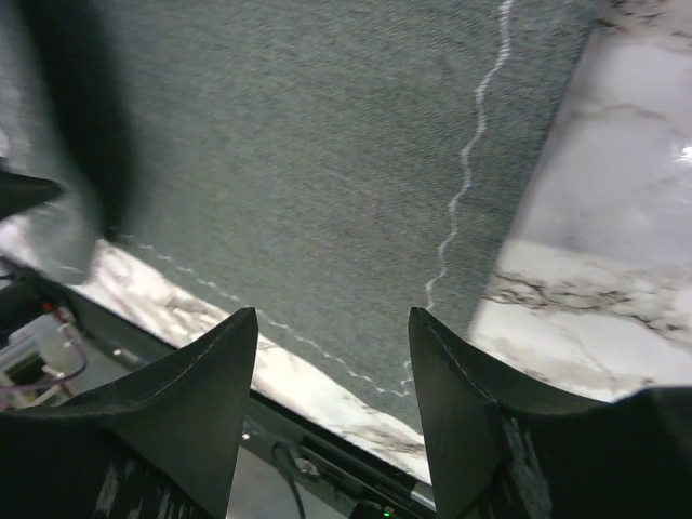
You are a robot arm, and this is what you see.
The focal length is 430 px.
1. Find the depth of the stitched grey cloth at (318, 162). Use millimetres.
199 mm.
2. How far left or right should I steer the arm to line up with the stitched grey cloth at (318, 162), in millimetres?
Left 8 mm.
